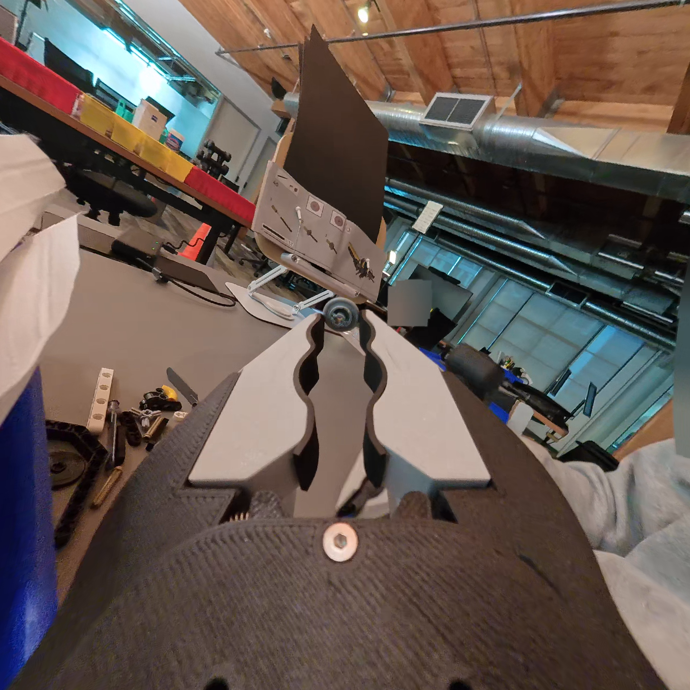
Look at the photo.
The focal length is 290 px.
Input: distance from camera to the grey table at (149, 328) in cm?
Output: 33.6 cm.
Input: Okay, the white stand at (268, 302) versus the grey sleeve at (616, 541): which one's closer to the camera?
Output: The grey sleeve.
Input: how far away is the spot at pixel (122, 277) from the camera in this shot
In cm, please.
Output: 40.4 cm.
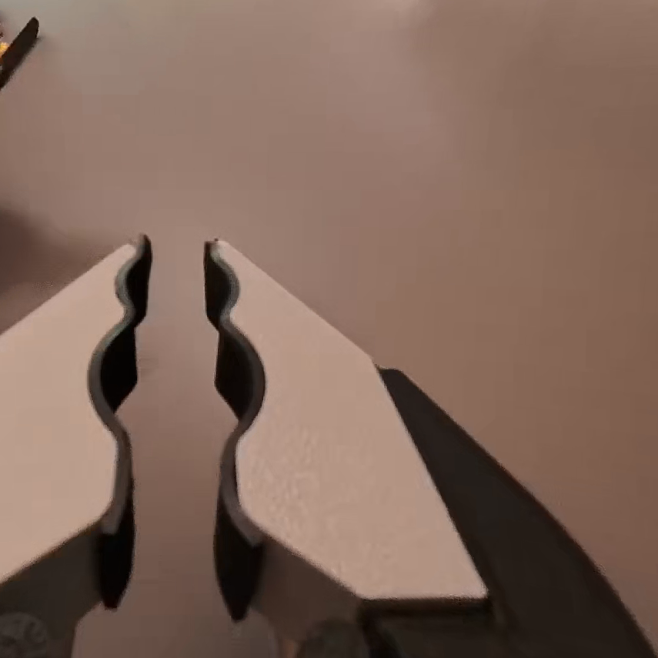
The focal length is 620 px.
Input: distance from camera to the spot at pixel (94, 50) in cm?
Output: 35.0 cm.
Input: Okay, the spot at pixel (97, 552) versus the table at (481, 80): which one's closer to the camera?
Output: The spot at pixel (97, 552).
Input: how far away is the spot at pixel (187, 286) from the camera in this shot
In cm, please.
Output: 22.8 cm.
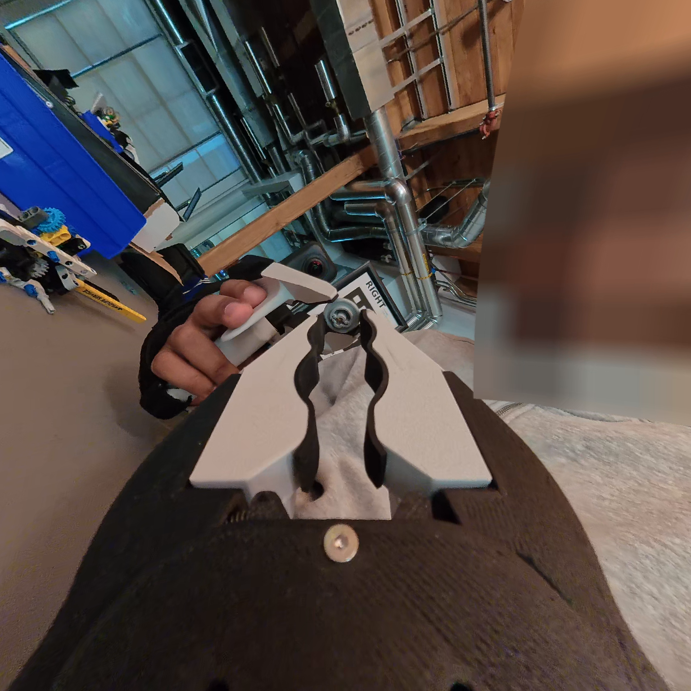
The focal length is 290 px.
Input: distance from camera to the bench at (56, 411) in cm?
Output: 17.8 cm.
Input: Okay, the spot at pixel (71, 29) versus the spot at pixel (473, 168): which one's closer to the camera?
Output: The spot at pixel (473, 168).
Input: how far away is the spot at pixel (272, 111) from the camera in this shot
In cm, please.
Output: 393.8 cm.
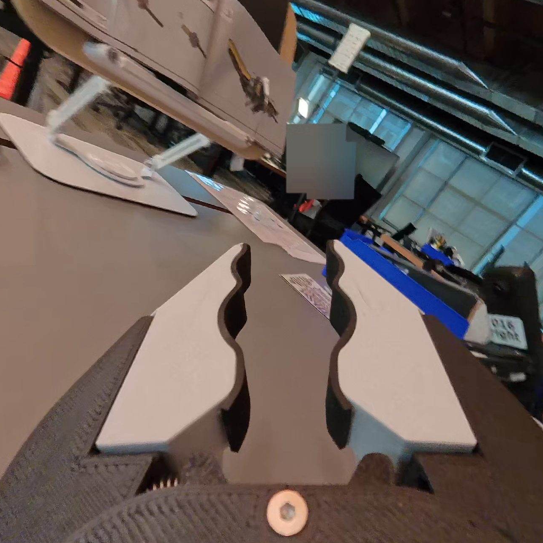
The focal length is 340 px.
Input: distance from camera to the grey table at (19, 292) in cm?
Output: 22.4 cm.
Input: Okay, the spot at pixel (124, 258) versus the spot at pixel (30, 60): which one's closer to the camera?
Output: The spot at pixel (124, 258).
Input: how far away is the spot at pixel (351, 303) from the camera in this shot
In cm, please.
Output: 9.8 cm.
